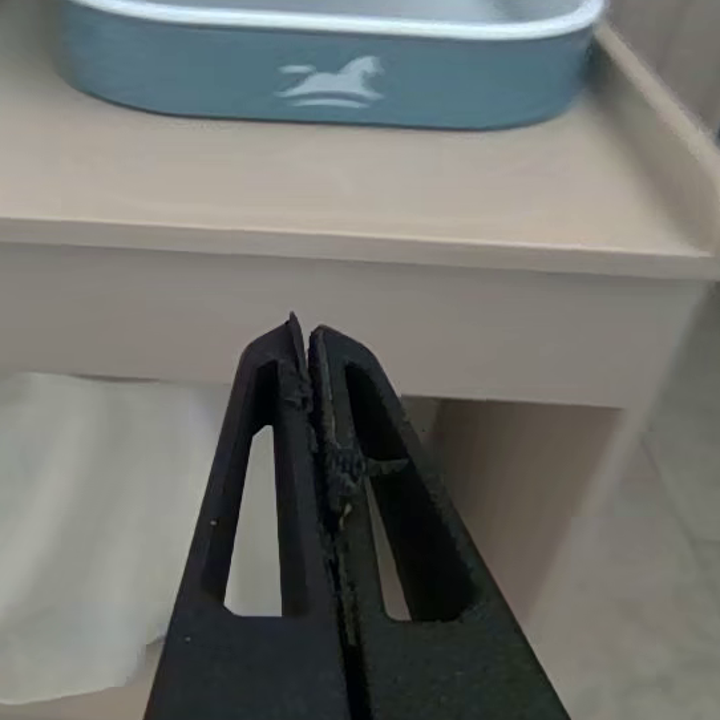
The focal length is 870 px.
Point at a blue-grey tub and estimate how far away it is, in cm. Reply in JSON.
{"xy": [340, 23], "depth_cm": 45.9}
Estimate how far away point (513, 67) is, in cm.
48.0
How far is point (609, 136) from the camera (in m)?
0.502
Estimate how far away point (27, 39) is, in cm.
58.2
